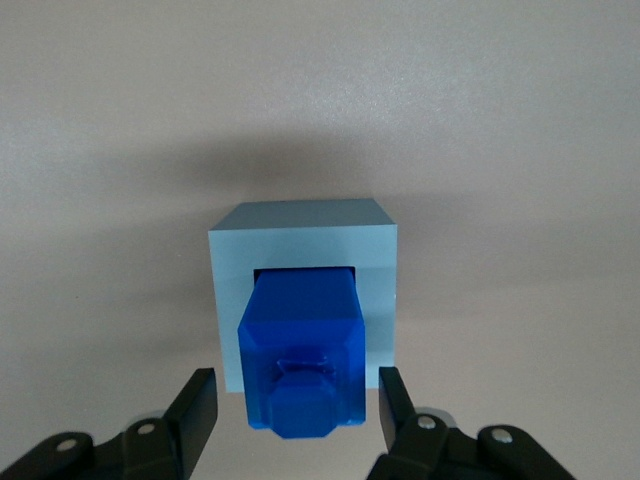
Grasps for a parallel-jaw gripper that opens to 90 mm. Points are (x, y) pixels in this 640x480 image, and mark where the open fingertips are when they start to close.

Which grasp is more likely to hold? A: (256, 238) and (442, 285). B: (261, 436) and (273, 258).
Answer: B

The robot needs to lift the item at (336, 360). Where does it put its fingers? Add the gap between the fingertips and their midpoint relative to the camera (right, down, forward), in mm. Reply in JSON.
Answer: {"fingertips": [[204, 331], [400, 372]], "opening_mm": 81, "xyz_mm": [-8, 45, 155]}

